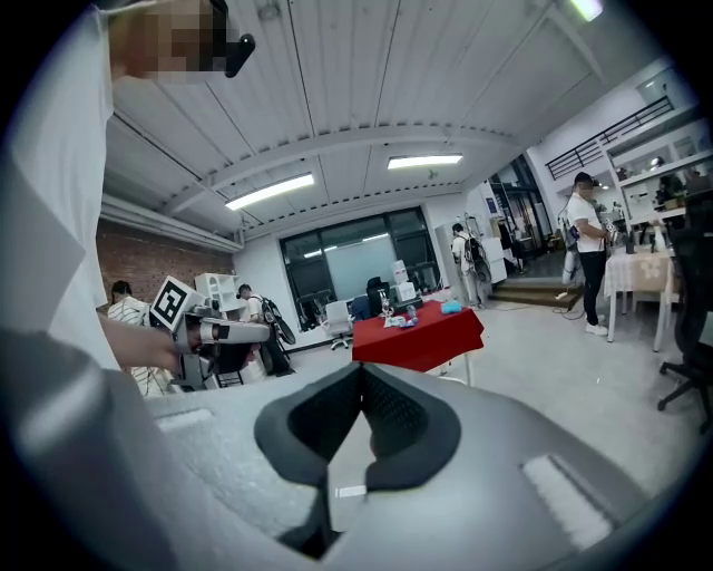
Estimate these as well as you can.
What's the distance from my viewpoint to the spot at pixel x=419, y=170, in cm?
287.1 centimeters
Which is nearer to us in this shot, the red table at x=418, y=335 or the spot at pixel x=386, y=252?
The red table at x=418, y=335
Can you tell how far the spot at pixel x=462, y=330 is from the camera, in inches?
38.4 inches
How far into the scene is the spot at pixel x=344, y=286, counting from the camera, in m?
3.925 meters
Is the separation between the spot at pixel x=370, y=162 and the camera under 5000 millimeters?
Yes
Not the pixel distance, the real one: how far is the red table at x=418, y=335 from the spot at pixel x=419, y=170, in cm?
326.9 centimeters
